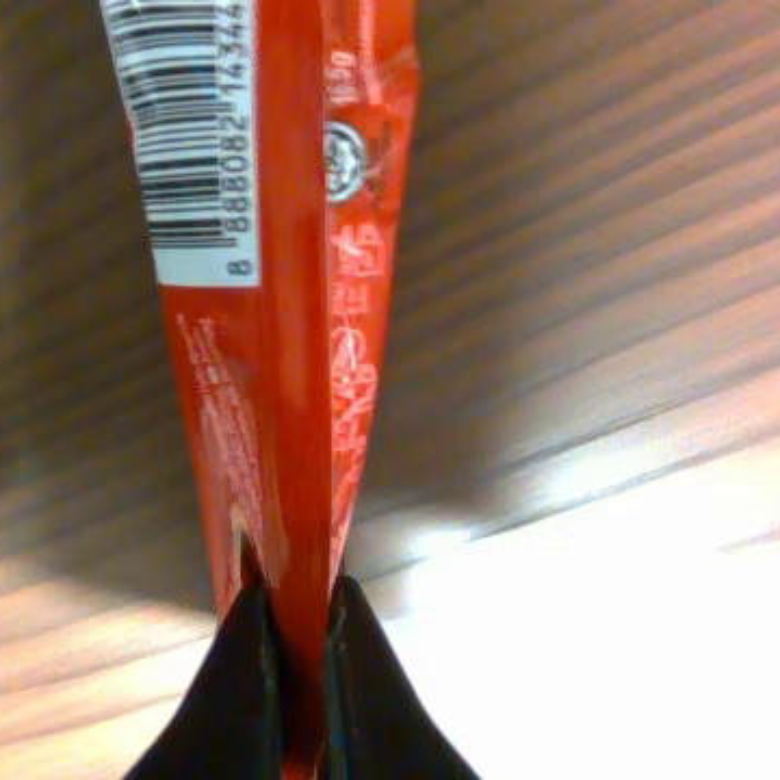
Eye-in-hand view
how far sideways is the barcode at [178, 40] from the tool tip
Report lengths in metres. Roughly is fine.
0.01 metres to the left
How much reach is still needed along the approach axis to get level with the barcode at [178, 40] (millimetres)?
6 millimetres
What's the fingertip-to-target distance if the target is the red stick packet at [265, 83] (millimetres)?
70 millimetres
